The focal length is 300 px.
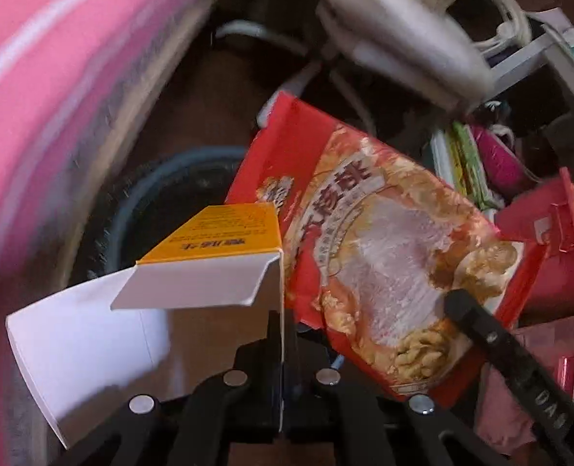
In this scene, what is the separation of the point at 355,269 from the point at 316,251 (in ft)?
0.085

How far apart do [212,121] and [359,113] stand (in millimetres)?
406

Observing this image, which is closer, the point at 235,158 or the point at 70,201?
the point at 70,201

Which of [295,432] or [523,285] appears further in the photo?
[523,285]

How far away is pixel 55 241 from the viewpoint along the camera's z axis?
209 mm

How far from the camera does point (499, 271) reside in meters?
0.137

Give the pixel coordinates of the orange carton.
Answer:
(210,257)

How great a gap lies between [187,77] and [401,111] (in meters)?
0.674

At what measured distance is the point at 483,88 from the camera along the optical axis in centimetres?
48.8

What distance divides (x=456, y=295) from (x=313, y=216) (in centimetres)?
9.7

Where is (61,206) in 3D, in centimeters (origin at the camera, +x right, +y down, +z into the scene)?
(-19.4, -2.5, 20.4)

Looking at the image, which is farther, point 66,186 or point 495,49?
point 495,49

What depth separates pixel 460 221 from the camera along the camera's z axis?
15.0 cm

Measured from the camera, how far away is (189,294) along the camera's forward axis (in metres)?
0.072

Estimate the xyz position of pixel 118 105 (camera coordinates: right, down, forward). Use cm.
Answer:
(-19.0, -14.7, 28.0)

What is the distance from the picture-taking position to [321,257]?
0.177 meters

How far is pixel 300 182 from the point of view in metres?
0.179

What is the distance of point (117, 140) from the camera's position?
29.3 cm
